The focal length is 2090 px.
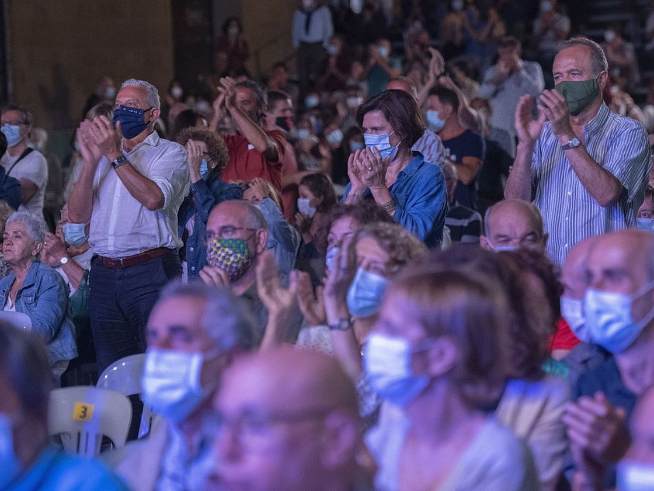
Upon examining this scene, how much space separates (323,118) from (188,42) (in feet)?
29.7

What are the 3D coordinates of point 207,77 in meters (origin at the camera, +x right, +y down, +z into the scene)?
(-1.51, -2.13, 26.52)

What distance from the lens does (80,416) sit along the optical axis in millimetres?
6900

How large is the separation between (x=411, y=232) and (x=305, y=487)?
369 cm

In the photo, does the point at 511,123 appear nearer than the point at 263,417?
No

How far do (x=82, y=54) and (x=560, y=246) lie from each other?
63.4 feet

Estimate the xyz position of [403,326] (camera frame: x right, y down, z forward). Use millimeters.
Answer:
(157, 167, 4319)

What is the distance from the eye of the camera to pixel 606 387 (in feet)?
17.0

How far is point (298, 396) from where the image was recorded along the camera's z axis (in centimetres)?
375

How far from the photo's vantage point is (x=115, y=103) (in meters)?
9.53

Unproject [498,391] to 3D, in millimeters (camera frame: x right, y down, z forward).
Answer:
(365, 310, 4450)

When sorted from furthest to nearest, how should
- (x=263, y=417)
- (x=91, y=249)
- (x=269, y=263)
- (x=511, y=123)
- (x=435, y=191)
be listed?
1. (x=511, y=123)
2. (x=91, y=249)
3. (x=435, y=191)
4. (x=269, y=263)
5. (x=263, y=417)

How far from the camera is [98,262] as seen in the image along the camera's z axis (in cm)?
930

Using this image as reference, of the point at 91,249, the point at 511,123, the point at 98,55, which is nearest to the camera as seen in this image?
the point at 91,249

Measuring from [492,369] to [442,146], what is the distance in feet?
21.9

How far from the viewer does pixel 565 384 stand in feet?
16.7

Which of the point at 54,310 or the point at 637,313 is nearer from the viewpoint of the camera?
the point at 637,313

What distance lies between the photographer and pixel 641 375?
5.09 meters

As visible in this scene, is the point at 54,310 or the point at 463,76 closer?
the point at 54,310

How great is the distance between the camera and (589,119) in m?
8.28

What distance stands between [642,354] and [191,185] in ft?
17.0

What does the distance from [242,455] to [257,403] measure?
0.10 metres

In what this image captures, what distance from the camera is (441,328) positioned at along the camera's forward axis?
425 cm
